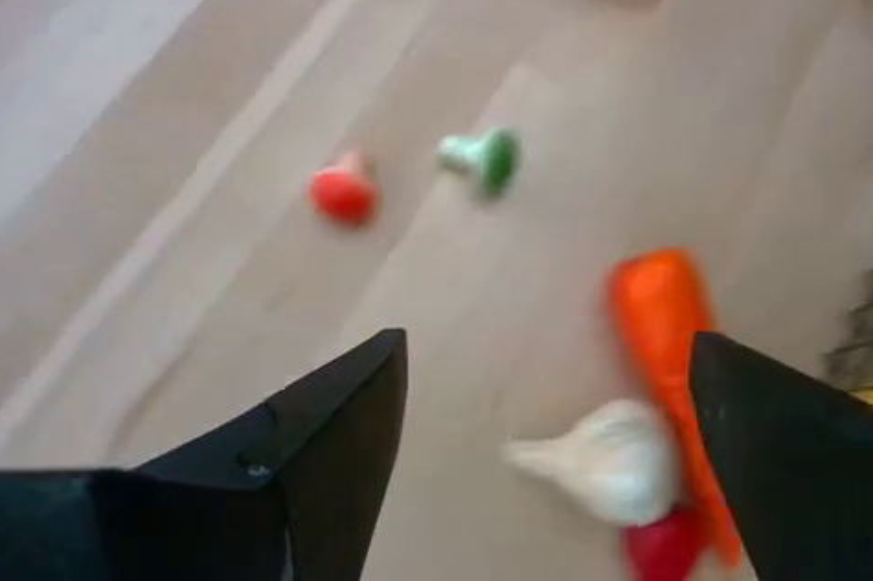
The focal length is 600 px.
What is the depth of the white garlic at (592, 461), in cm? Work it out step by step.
True size ≈ 4.2 cm
Edges: (577, 422), (618, 526)
Apparent size = √((618 - 577)² + (526 - 422)²) = 112 px
Depth = focal length · true size / apparent size = 600 · 4.2 / 112 = 22.5 cm
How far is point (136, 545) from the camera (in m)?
0.039
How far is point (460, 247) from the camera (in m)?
0.268
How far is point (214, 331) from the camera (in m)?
0.244
